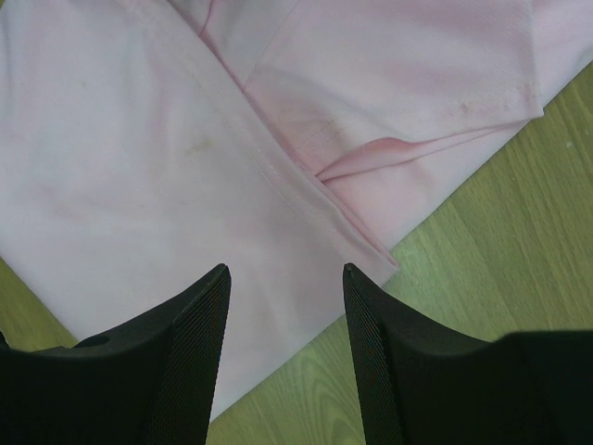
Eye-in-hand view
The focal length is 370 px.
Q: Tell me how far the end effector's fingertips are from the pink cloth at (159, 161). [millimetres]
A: 120 millimetres
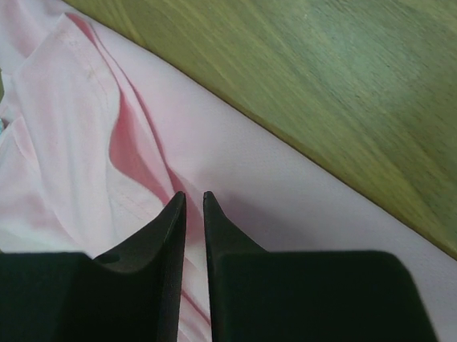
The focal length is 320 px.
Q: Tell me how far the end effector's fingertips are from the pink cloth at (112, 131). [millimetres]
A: 65 millimetres
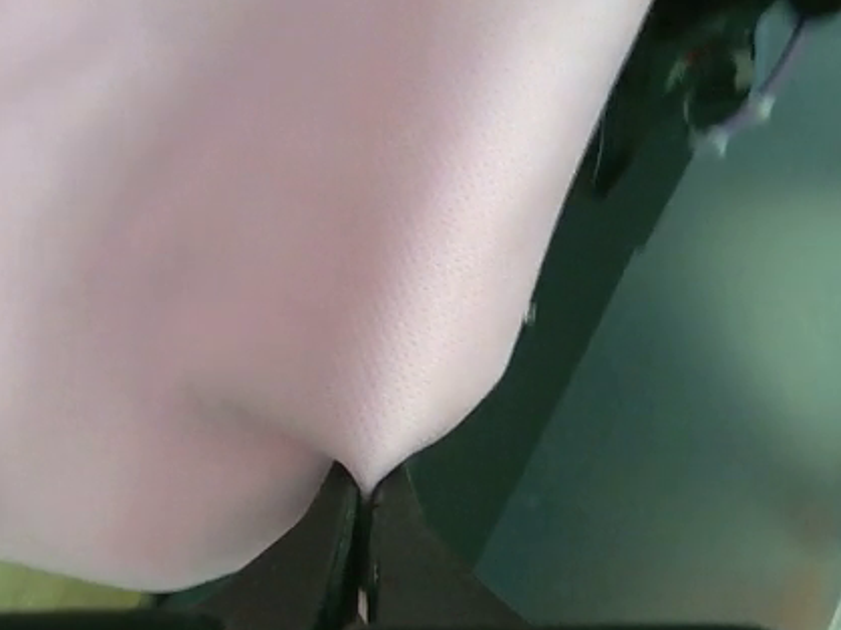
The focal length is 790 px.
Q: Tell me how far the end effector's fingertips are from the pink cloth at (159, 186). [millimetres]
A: 98 millimetres
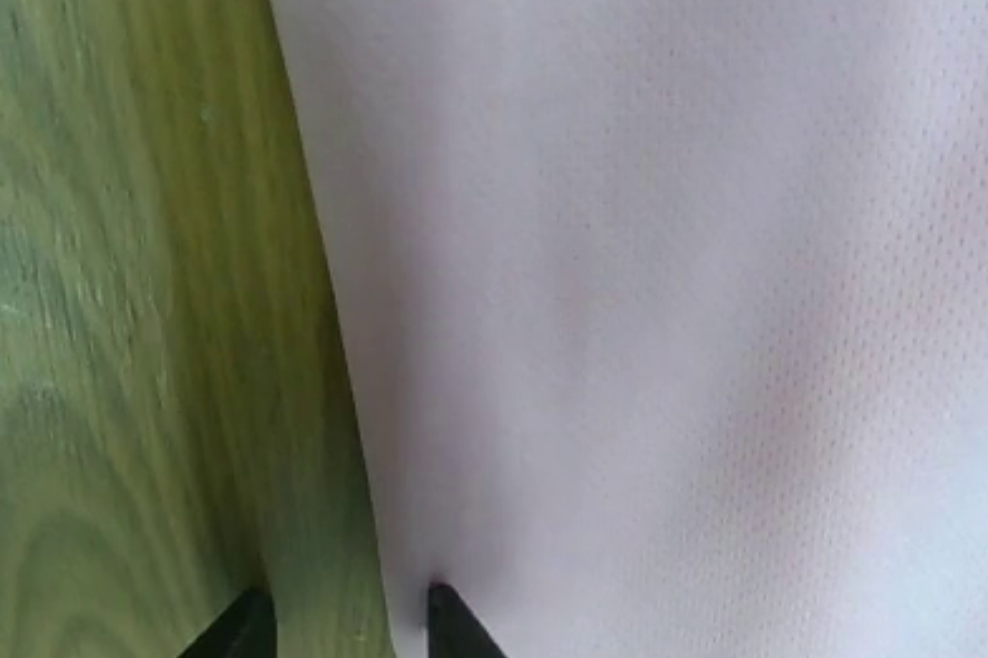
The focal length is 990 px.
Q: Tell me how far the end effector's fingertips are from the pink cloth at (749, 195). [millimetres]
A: 79 millimetres
